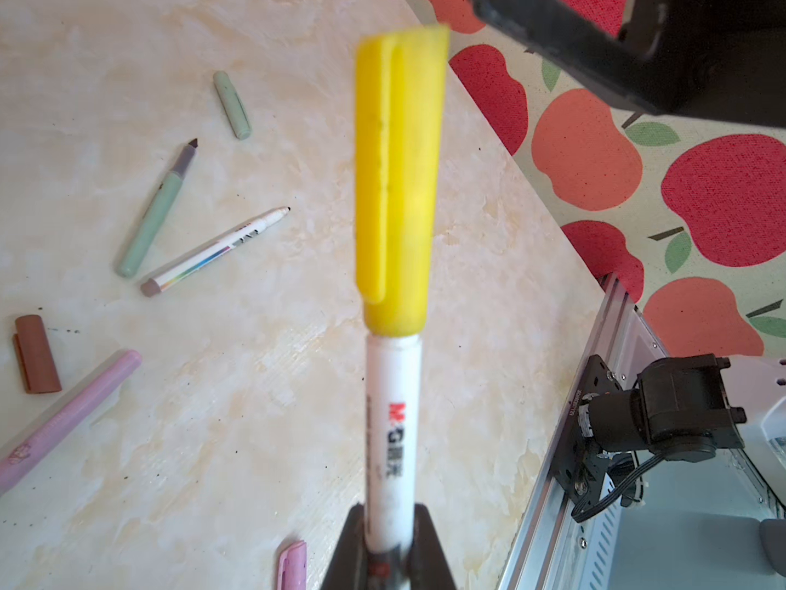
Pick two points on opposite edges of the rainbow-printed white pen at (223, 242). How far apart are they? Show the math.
Actual size ≈ 12.4 cm
Edges: (142, 291), (283, 207)
Size in the image = √((283 - 142)² + (291 - 207)²) = 164 px
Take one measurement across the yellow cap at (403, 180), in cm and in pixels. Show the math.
Actual size ≈ 1.2 cm
Edges: (356, 176), (436, 183)
Size in the image = √((436 - 356)² + (183 - 176)²) = 80 px
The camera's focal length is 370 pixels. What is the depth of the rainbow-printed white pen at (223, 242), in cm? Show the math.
Depth = focal length × actual size / size in the image = 370 × 12.4 / 164 = 28.0 cm
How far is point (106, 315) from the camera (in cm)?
22.8
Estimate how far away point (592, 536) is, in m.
0.397
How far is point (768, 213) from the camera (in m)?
0.502
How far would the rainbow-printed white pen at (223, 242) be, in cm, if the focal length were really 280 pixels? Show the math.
Depth = focal length × actual size / size in the image = 280 × 12.4 / 164 = 21.2 cm
